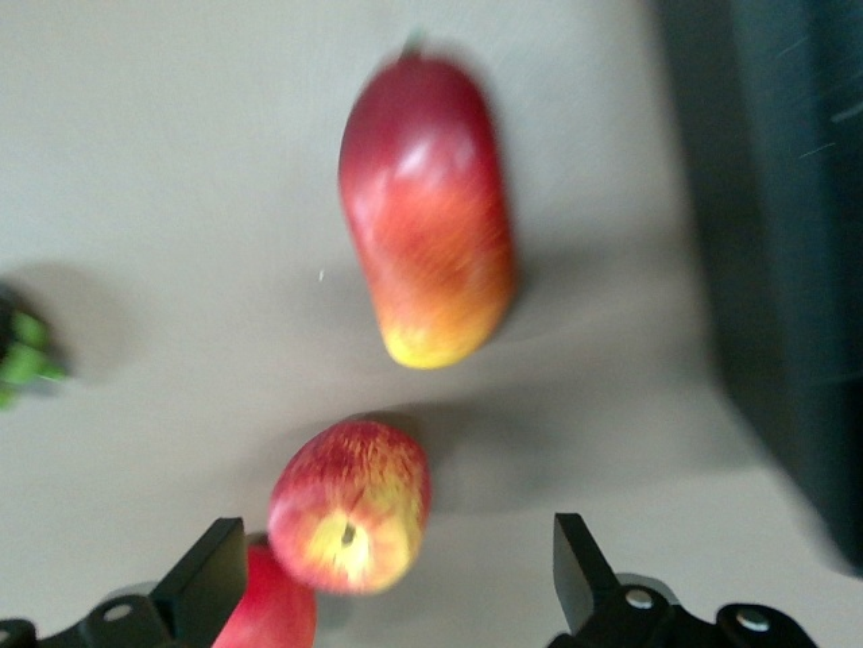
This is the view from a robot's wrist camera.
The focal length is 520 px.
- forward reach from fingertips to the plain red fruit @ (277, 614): 8 cm
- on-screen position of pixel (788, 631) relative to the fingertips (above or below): below
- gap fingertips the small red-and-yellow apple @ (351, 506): 6 cm
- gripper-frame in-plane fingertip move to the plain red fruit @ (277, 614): left 7 cm, down 9 cm
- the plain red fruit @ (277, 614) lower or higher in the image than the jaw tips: lower
